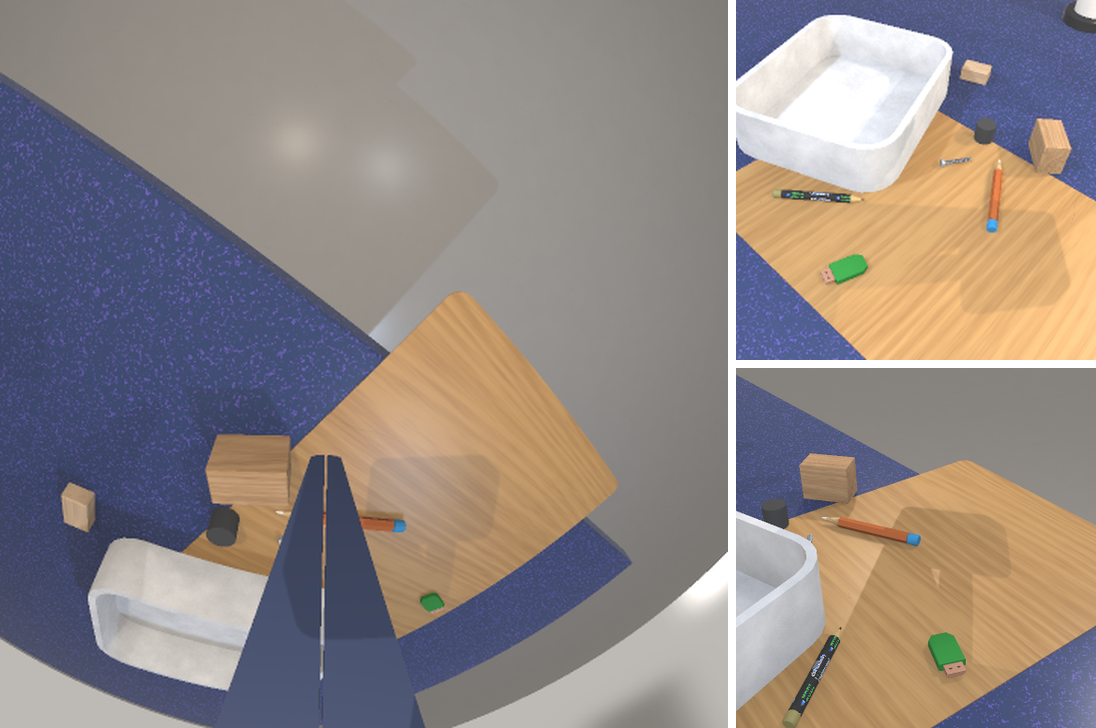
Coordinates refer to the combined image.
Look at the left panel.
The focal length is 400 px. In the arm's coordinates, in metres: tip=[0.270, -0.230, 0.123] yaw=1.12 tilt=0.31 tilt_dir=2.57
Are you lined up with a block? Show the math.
Block: at (250, 470)
Where the gripper would land: (319, 313)
Offset right in the image ≈ -0.042 m
Offset up in the image ≈ -0.088 m
Image right, in the arm's axes = (cos(yaw), sin(yaw)) = (cos(1.12), sin(1.12)) = (0.436, 0.900)
Image up, in the arm's axes = (-sin(yaw), cos(yaw)) = (-0.900, 0.436)
Move = offset right * image right + offset up * image up = -0.042 * (0.436, 0.900) + (-0.088) * (-0.900, 0.436) = (0.061, -0.076) m
Target = tip + move = (0.270, -0.230) + (0.061, -0.076) = (0.331, -0.306) m
Distance to move = sqrt(0.061^2 + (-0.076)^2) = 0.097 m
Lined up (within 0.02 m)? 0.097 >= 0.02, so no
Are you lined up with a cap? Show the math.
Cap: at (223, 526)
Where the gripper would land: (319, 313)
Offset right in the image ≈ -0.074 m
Offset up in the image ≈ -0.162 m
Image right, in the arm's axes = (cos(yaw), sin(yaw)) = (cos(1.12), sin(1.12)) = (0.436, 0.900)
Image up, in the arm's axes = (-sin(yaw), cos(yaw)) = (-0.900, 0.436)
Move = offset right * image right + offset up * image up = -0.074 * (0.436, 0.900) + (-0.162) * (-0.900, 0.436) = (0.114, -0.137) m
Target = tip + move = (0.270, -0.230) + (0.114, -0.137) = (0.384, -0.367) m
Distance to move = sqrt(0.114^2 + (-0.137)^2) = 0.178 m
Lined up (within 0.02 m)? 0.178 >= 0.02, so no
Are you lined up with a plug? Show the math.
Plug: at (433, 603)
Where the gripper would land: (319, 313)
Offset right in the image ≈ 0.125 m
Offset up in the image ≈ -0.314 m
Image right, in the arm's axes = (cos(yaw), sin(yaw)) = (cos(1.12), sin(1.12)) = (0.436, 0.900)
Image up, in the arm's axes = (-sin(yaw), cos(yaw)) = (-0.900, 0.436)
Move = offset right * image right + offset up * image up = 0.125 * (0.436, 0.900) + (-0.314) * (-0.900, 0.436) = (0.337, -0.024) m
Target = tip + move = (0.270, -0.230) + (0.337, -0.024) = (0.607, -0.254) m
Distance to move = sqrt(0.337^2 + (-0.024)^2) = 0.338 m
Lined up (within 0.02 m)? 0.338 >= 0.02, so no
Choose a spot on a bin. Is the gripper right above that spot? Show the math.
Bin: at (177, 593)
Where the gripper would land: (319, 313)
Offset right in the image ≈ -0.122 m
Offset up in the image ≈ -0.234 m
Image right, in the arm's axes = (cos(yaw), sin(yaw)) = (cos(1.12), sin(1.12)) = (0.436, 0.900)
Image up, in the arm's axes = (-sin(yaw), cos(yaw)) = (-0.900, 0.436)
Move = offset right * image right + offset up * image up = -0.122 * (0.436, 0.900) + (-0.234) * (-0.900, 0.436) = (0.157, -0.212) m
Target = tip + move = (0.270, -0.230) + (0.157, -0.212) = (0.427, -0.442) m
Distance to move = sqrt(0.157^2 + (-0.212)^2) = 0.264 m
Lined up (within 0.02 m)? 0.264 >= 0.02, so no
